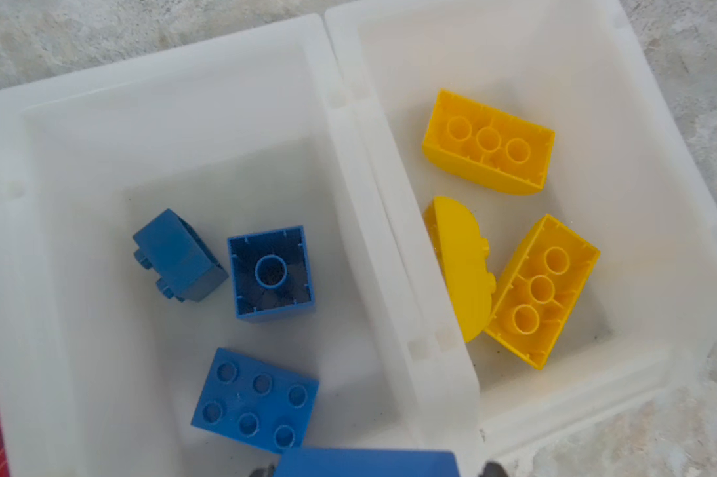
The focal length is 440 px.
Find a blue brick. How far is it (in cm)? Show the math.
Position in the image: (270, 254)
Opposite edges: (233, 281), (309, 269)
Size in the image = √((309 - 233)² + (281 - 269)²) = 77 px
True size ≈ 3.2 cm
Depth = focal length × true size / size in the image = 440 × 3.2 / 77 = 18.3 cm
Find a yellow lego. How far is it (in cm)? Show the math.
Position in the image: (554, 257)
Opposite edges: (508, 349), (569, 229)
Size in the image = √((569 - 508)² + (349 - 229)²) = 135 px
True size ≈ 6.4 cm
Depth = focal length × true size / size in the image = 440 × 6.4 / 135 = 20.9 cm
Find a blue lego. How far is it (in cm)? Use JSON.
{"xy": [174, 251], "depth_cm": 18.9}
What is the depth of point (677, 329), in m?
0.188
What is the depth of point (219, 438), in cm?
20.5
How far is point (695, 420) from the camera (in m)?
0.227
